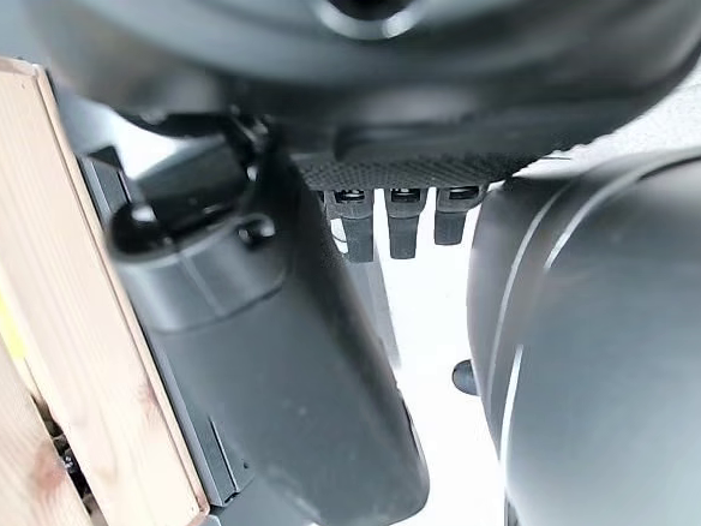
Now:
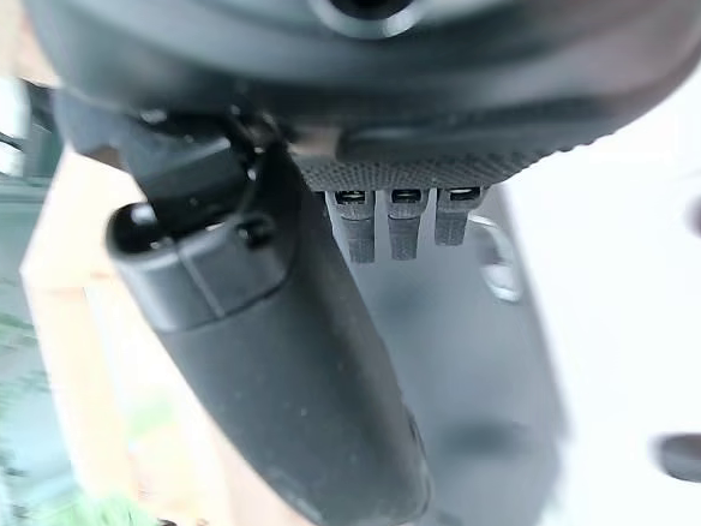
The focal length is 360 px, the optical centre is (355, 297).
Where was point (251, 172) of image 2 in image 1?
on the gripper
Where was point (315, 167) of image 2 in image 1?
on the gripper
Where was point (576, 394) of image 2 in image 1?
[399, 338]
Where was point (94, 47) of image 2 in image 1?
on the gripper
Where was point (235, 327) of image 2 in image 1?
on the gripper
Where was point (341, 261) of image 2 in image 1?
on the gripper
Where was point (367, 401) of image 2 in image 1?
on the gripper
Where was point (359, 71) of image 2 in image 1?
on the gripper
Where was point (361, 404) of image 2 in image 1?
on the gripper
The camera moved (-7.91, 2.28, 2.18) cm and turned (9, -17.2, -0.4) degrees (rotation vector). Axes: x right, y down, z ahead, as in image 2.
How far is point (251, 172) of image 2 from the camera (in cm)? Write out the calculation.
In image 1: it moves with the camera, so can't triangulate
Estimated depth ~ 5.7 cm
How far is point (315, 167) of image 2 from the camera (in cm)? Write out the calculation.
In image 1: it moves with the camera, so can't triangulate
Estimated depth ~ 7.2 cm
